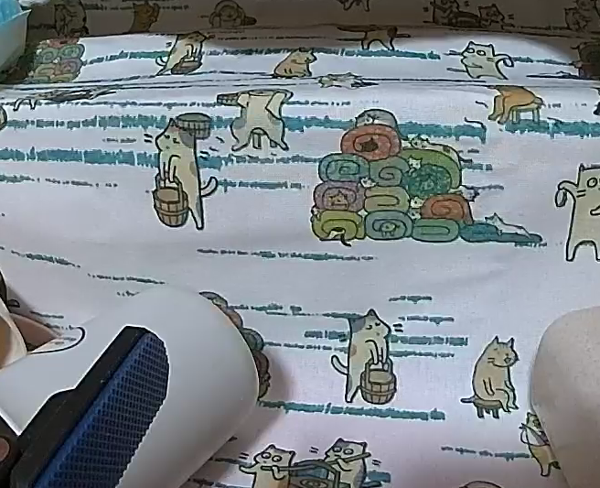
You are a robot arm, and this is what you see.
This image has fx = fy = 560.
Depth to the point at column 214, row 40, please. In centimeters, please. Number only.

34.1

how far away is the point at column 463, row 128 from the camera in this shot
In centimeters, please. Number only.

23.9

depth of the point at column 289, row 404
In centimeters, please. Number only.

28.6

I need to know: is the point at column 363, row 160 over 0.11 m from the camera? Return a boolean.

True

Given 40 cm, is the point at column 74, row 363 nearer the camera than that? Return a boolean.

True

